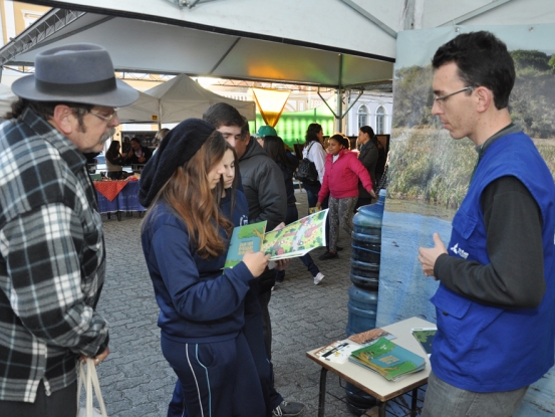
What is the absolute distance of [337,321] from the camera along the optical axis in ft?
14.9

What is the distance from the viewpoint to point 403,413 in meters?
2.66

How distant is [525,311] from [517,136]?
547mm

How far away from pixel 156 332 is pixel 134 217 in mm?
6683

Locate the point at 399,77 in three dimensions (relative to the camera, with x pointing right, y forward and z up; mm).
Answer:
(886, 3272, 944)

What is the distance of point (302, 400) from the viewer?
3.16 meters

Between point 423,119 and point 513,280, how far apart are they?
2.10 metres

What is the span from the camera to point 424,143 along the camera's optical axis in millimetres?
3194

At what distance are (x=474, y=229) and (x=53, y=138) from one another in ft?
4.35

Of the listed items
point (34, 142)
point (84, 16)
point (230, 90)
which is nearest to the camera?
point (34, 142)

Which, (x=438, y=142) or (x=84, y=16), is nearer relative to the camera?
(x=438, y=142)

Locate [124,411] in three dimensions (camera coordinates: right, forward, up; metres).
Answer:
(-1.03, 3.04, -1.37)

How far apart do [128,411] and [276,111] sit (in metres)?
9.95

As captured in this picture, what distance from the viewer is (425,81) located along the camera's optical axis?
10.3ft

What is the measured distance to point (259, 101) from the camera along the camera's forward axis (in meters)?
11.7

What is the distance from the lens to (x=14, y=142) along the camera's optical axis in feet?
4.33

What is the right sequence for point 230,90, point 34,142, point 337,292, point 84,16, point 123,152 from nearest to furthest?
1. point 34,142
2. point 337,292
3. point 84,16
4. point 123,152
5. point 230,90

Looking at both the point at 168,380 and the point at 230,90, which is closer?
the point at 168,380

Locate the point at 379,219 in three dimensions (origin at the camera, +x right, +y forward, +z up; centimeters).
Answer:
(80, 352, -9)

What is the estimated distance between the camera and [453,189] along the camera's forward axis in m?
3.06

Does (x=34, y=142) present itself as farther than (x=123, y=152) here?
No

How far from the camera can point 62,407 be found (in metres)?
1.52

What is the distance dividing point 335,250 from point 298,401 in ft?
13.0
